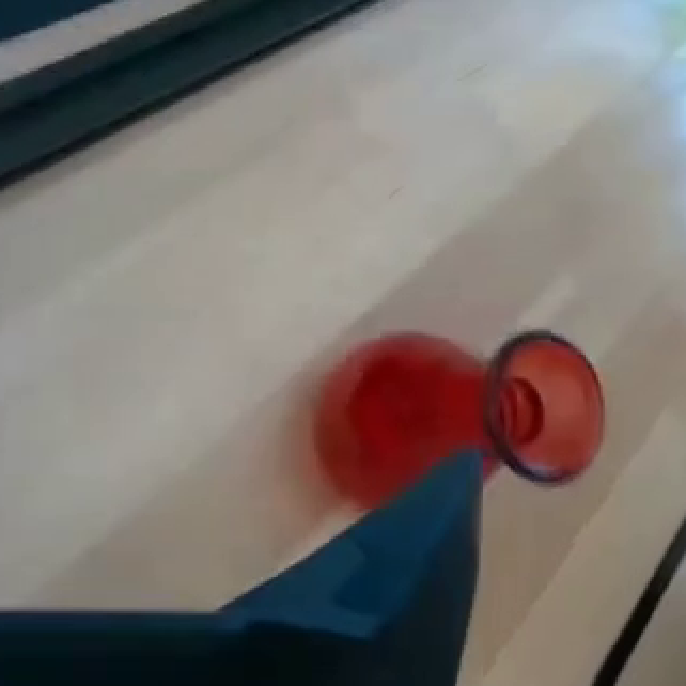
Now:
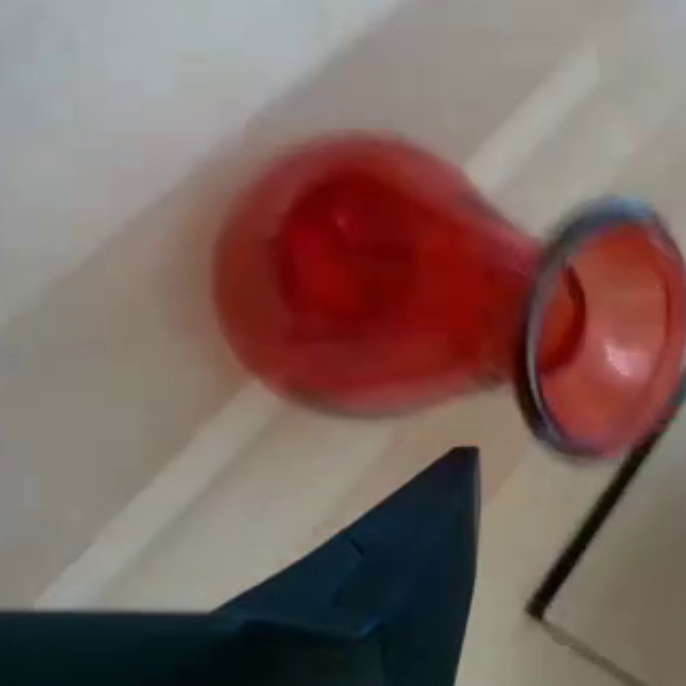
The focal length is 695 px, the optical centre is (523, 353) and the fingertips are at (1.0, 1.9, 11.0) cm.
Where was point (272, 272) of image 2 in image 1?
[349, 424]
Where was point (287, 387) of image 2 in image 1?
[361, 496]
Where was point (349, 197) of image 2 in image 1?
[388, 372]
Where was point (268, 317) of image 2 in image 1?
[349, 452]
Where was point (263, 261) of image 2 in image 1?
[344, 419]
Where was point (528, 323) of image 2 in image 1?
[489, 408]
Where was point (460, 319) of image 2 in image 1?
[458, 427]
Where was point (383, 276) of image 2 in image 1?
[412, 413]
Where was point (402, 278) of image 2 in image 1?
[422, 412]
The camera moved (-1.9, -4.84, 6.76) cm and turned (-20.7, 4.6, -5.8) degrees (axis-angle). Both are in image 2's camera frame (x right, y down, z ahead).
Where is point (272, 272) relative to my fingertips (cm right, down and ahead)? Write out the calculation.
Same point in image 1: (349, 424)
Lens distortion: small
Corrected for the turn = (349, 424) rotated by (20.7, -4.6, 5.8) degrees = (287, 145)
Shift in y = 145 − 272 = -127 px
Pixels from centre = 145 − 353 = -208 px
Depth = (focal length × move down − pixels from centre × move ahead) / shift = (695 × (-4.84) − (-208) × 6.76) / (-127) = (-3363.8 − (-1406.08)) / (-127) = -1957.72 / (-127) = 15.4 cm
Right of the camera = (x − centre x) × depth / focal length = (272 − 523) × 15.4 / 695 = -5.6 cm
Down from the camera = (y − centre y) × depth / focal length = (272 − 353) × 15.4 / 695 = -1.8 cm
Offset = (right, down, depth) − fingertips = (-5.6, -1.8, 15.4) − (1.0, 1.9, 11.0) = (-6.6, -3.7, 4.4) cm
Between the fingers? no
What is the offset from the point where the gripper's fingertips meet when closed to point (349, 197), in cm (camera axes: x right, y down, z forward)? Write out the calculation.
Same point in image 1: (388, 372)
Lens distortion: small
Corrected for the turn = (388, 372) rotated by (20.7, -4.6, 5.8) degrees = (330, 91)
Shift in y = 91 − 197 = -106 px
Pixels from centre = 91 − 353 = -262 px
Depth = (focal length × move down − pixels from centre × move ahead) / shift = (695 × (-4.84) − (-262) × 6.76) / (-106) = (-3363.8 − (-1771.12)) / (-106) = -1592.68 / (-106) = 15.0 cm
Right of the camera = (x − centre x) × depth / focal length = (349 − 523) × 15.0 / 695 = -3.8 cm
Down from the camera = (y − centre y) × depth / focal length = (197 − 353) × 15.0 / 695 = -3.4 cm
Offset = (right, down, depth) − fingertips = (-3.8, -3.4, 15.0) − (1.0, 1.9, 11.0) = (-4.8, -5.3, 4.0) cm
Between the fingers? no
